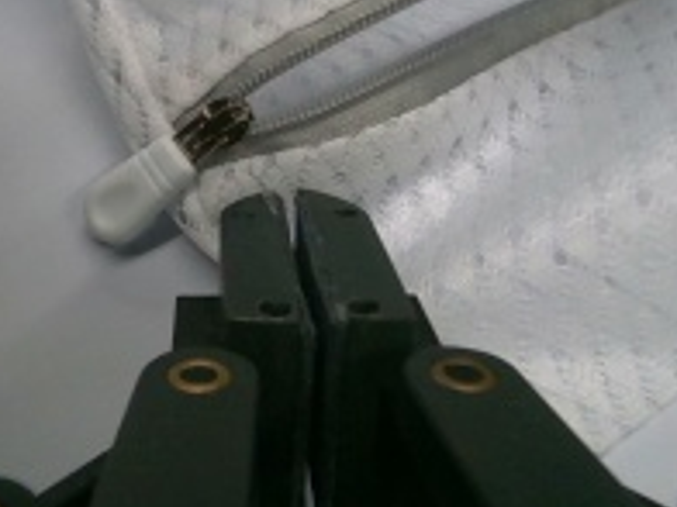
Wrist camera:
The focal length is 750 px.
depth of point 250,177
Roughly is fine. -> around 102mm
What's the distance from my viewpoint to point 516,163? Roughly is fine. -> around 111mm
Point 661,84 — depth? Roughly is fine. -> around 117mm
